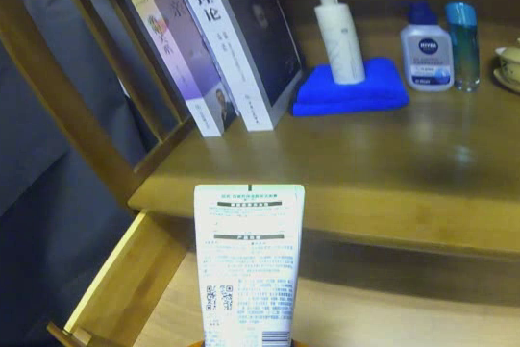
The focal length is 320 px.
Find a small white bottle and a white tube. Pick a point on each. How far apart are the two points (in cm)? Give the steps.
Small white bottle: pixel (426, 55), depth ≈ 27.4 cm
White tube: pixel (247, 285), depth ≈ 10.6 cm
Gap in the image plane ≈ 31.5 cm
Depth gap = 27.4 - 10.6 = 16.8 cm
Total distance = √(gap in the image plane² + depth gap²) = √(31.5² + 16.8²) = 35.7 cm
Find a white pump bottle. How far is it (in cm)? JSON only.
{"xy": [338, 31], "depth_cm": 29.7}
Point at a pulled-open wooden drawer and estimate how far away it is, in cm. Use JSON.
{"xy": [430, 343], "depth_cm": 23.2}
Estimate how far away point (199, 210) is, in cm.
10.4
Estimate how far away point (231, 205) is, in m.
0.103
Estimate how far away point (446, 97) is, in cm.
30.0
